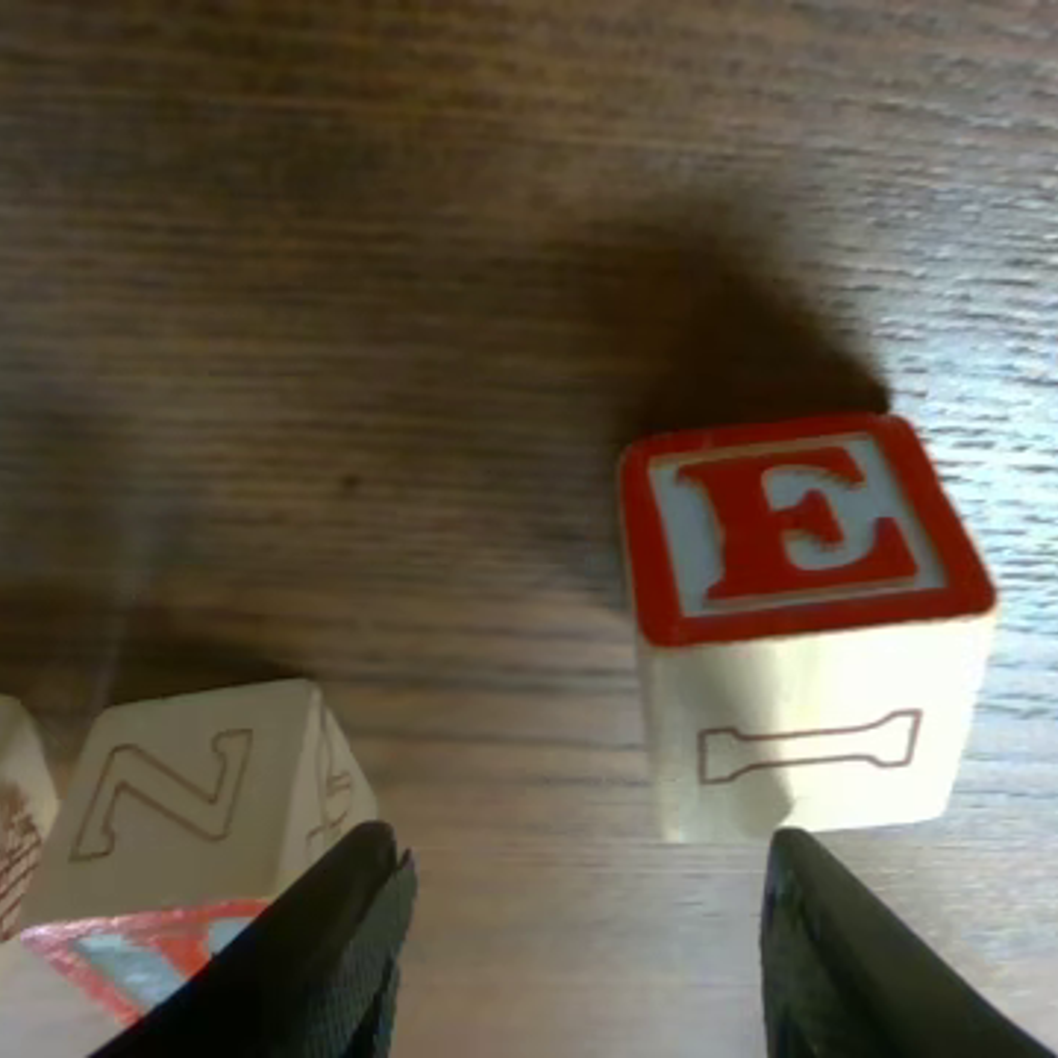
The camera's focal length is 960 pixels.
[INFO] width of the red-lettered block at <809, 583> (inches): 1.2
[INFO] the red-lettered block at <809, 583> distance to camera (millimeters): 86
